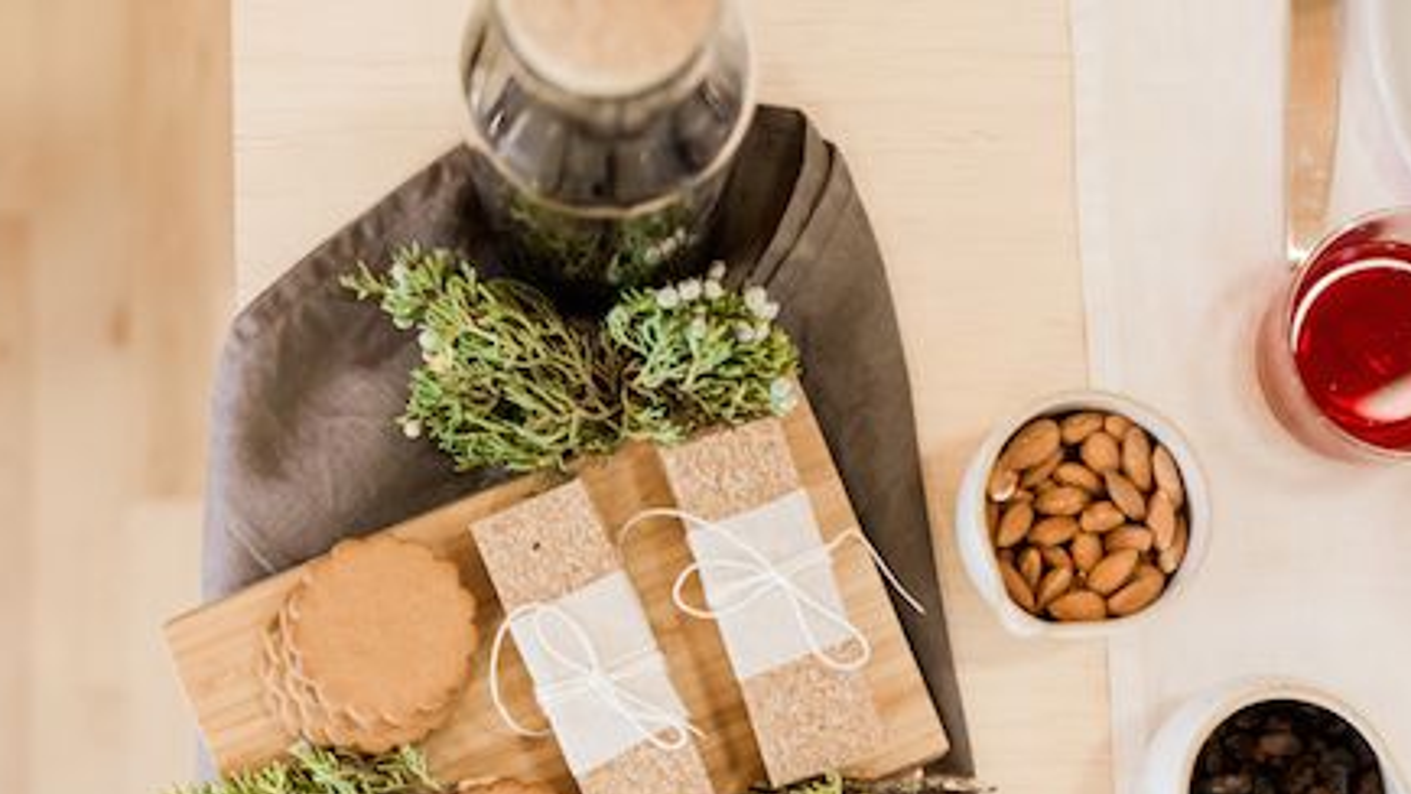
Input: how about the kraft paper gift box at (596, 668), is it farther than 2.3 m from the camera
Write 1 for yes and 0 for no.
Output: 0
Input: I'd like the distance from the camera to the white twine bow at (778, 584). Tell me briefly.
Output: I'd say 0.991 m.
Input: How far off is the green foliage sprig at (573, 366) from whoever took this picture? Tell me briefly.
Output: Around 0.988 m.
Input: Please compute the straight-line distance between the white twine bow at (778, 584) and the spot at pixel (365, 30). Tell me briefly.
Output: roughly 0.262 m
